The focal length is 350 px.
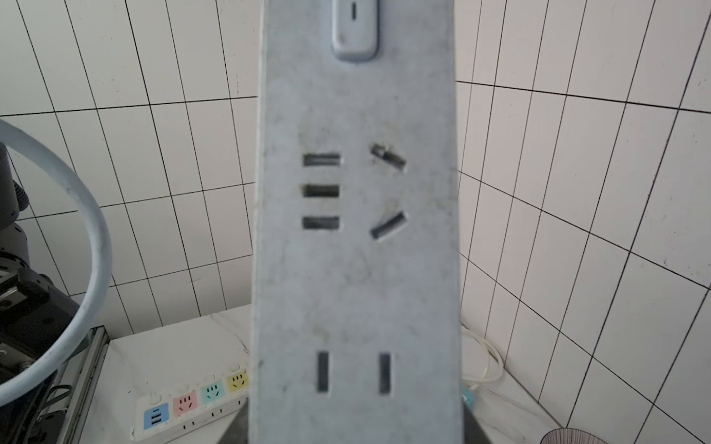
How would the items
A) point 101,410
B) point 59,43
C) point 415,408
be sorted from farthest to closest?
1. point 101,410
2. point 59,43
3. point 415,408

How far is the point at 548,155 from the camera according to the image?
508mm

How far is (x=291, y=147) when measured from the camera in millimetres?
75

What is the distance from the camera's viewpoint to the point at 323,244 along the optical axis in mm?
74

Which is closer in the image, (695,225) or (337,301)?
(337,301)

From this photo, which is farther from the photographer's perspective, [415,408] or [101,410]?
[101,410]

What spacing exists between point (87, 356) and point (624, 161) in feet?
3.054

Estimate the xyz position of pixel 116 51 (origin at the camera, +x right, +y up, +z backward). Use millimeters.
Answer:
(-401, 269, -569)

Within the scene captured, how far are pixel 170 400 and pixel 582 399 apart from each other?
629 mm

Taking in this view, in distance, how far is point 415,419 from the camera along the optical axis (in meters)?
0.072

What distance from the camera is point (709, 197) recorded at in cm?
34.7

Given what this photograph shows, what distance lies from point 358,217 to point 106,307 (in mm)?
855

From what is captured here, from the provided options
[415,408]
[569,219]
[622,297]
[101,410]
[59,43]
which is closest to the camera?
[415,408]

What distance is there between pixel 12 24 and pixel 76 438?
59.6 cm

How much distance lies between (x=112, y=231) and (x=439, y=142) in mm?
779

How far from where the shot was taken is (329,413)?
7.1 cm

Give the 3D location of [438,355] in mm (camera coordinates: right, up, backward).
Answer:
(18, -26, -73)

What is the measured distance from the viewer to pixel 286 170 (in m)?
0.075

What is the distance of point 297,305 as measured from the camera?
73mm

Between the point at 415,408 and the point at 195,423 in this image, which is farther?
the point at 195,423

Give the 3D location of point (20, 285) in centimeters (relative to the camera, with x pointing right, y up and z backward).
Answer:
(-22.2, -3.9, -22.7)

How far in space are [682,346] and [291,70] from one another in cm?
51.1

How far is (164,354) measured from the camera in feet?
2.237
